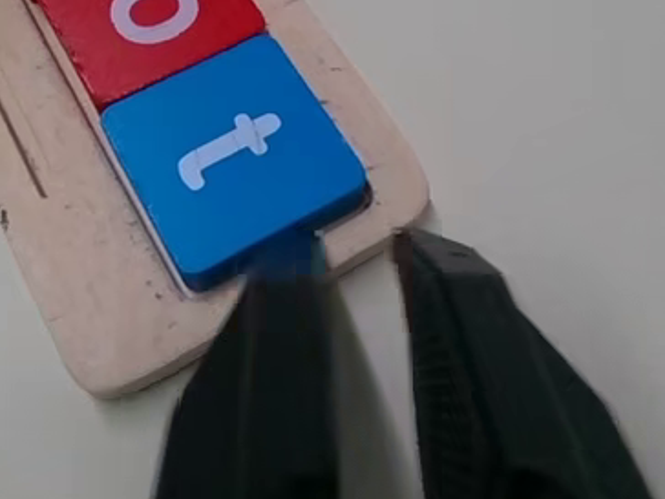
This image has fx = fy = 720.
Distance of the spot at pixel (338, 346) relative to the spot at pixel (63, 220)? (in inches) 1.8
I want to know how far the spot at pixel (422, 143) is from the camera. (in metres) 0.120
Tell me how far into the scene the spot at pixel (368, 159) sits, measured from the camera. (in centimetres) 11.6
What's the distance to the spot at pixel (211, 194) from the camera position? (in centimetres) 10.6
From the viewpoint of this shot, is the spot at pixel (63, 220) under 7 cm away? No
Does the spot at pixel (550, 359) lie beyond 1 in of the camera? Yes
